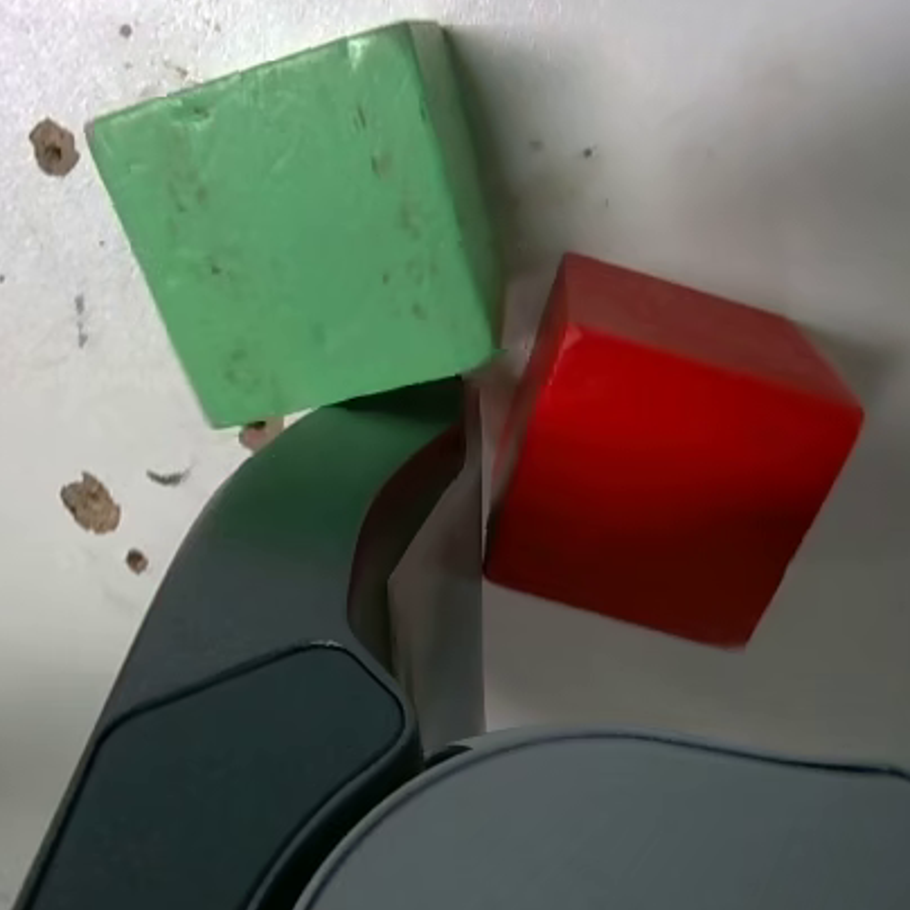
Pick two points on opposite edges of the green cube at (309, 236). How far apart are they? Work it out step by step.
True size ~ 3.9 cm
Endpoints: (261, 65), (354, 397)
Size in the image = sqrt((354 - 261)**2 + (397 - 65)**2) = 345 px
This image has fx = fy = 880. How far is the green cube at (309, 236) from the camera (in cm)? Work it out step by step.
Distance from the camera = focal length * true size / size in the image = 880 * 3.9 / 345 = 9.9 cm
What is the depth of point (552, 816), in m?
0.059
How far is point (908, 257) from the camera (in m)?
0.141
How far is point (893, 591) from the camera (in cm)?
17.1
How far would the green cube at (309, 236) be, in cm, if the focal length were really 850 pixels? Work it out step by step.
Distance from the camera = focal length * true size / size in the image = 850 * 3.9 / 345 = 9.6 cm
